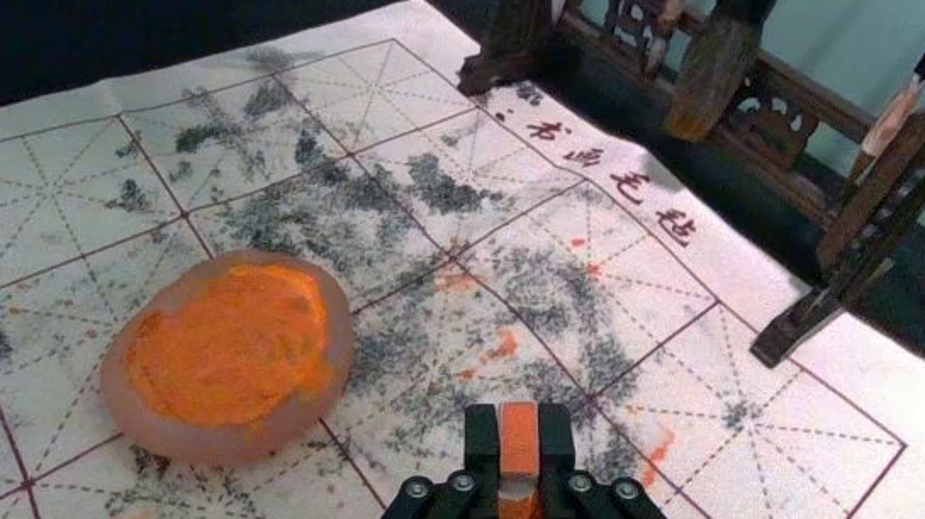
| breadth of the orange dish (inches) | 3.9 |
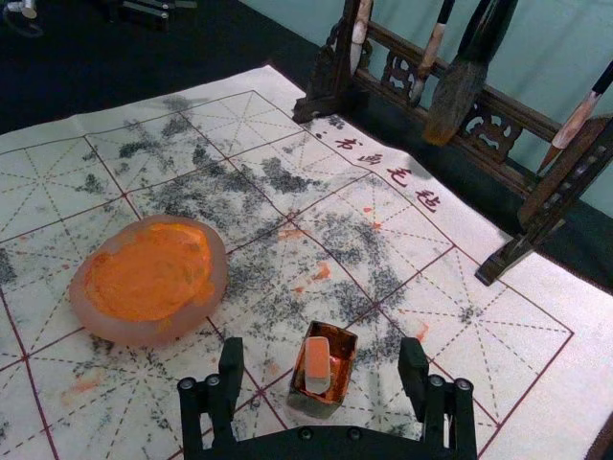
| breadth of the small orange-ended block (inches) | 0.4 |
